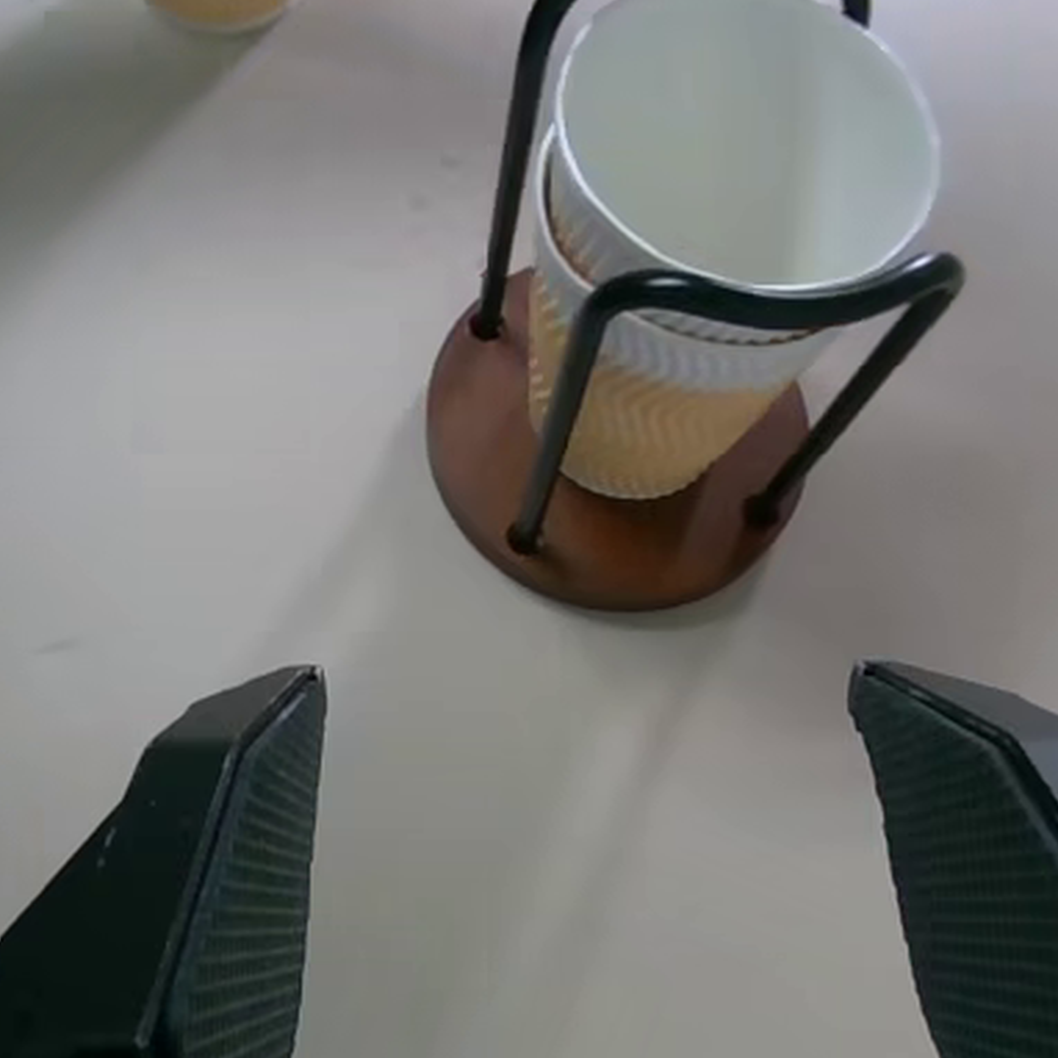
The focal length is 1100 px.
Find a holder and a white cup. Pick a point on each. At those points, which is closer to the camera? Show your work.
Holder: pixel (577, 547), depth ≈ 28.6 cm
White cup: pixel (743, 131), depth ≈ 23.3 cm
Compare the depths: 23.3 < 28.6
Answer: white cup
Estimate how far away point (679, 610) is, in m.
0.293
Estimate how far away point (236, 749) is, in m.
0.079
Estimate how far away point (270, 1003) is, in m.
0.077
